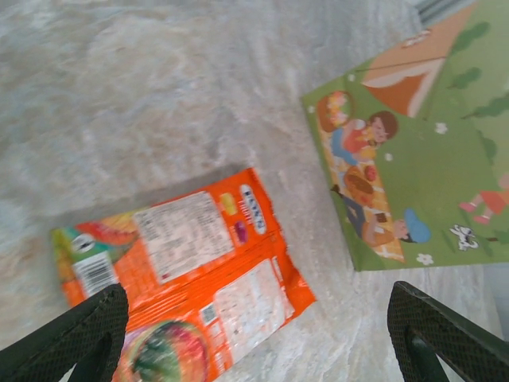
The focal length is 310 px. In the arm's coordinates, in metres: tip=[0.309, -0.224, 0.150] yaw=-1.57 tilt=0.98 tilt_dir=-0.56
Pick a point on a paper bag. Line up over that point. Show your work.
Paper bag: at (413, 159)
Where the gripper would land: (136, 295)
Gap right in the picture: about 0.194 m
Gap up in the picture: about 0.107 m
Picture right, in the arm's axes = (cos(yaw), sin(yaw)) = (cos(-1.57), sin(-1.57)) = (0.001, -1.000)
Picture up, in the arm's axes = (-sin(yaw), cos(yaw)) = (1.000, 0.001)
Move = gap right * picture right + gap up * picture up = 0.194 * (0.001, -1.000) + 0.107 * (1.000, 0.001) = (0.107, -0.194) m
Target = tip + move = (0.309, -0.224) + (0.107, -0.194) = (0.416, -0.418) m
Distance to move = sqrt(0.107^2 + (-0.194)^2) = 0.222 m
Already lined up (within 0.02 m)? 0.222 >= 0.02, so no
